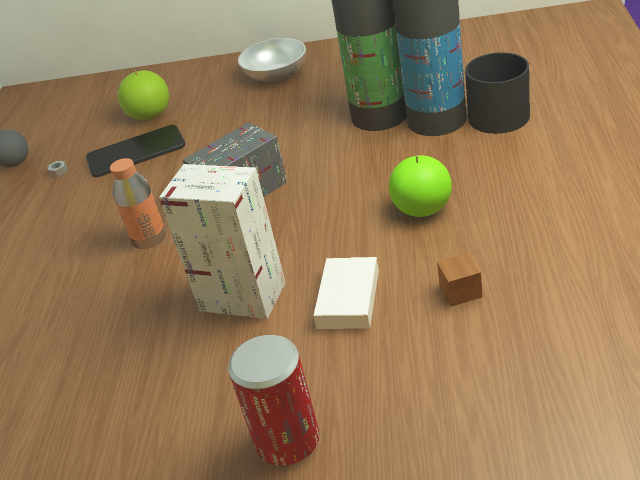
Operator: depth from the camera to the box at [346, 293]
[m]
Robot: 0.97m
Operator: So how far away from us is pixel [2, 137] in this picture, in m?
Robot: 1.33m
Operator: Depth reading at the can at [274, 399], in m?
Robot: 0.76m
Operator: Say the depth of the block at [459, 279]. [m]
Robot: 0.93m
